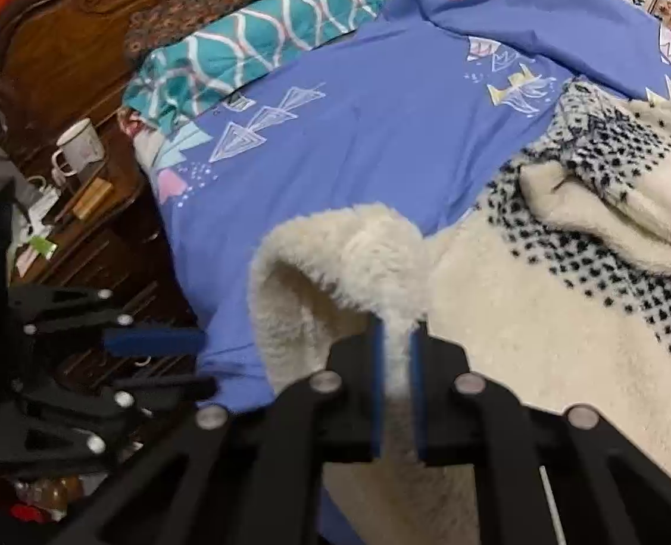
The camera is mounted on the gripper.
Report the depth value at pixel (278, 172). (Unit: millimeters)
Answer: 406 mm
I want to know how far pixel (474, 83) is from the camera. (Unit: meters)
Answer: 0.423 m
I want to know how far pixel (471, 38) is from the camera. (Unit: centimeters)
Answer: 50.5 cm
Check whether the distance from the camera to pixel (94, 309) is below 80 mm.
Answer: nope
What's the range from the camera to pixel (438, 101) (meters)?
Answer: 0.412 m
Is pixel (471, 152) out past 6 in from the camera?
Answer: yep
